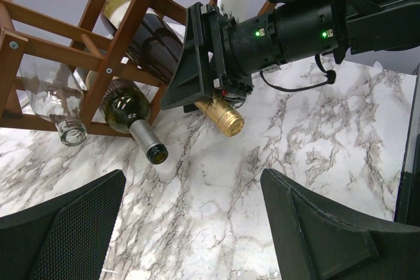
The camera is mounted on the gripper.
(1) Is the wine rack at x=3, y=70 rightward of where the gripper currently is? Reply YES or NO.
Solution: NO
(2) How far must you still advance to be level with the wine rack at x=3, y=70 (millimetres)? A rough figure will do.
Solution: 154mm
